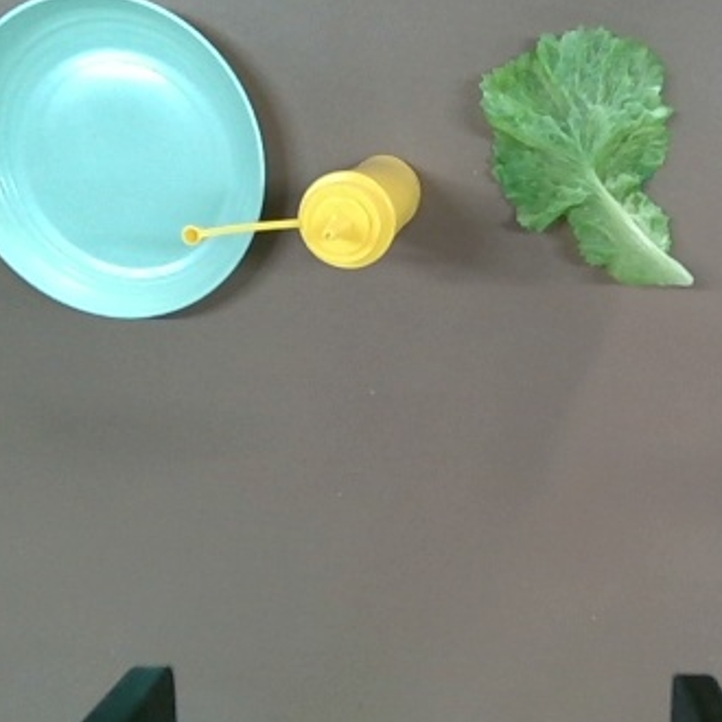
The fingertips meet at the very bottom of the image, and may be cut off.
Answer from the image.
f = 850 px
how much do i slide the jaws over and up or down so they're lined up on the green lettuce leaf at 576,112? right: 3 inches, up: 7 inches
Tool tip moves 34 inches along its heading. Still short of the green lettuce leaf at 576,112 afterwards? nope
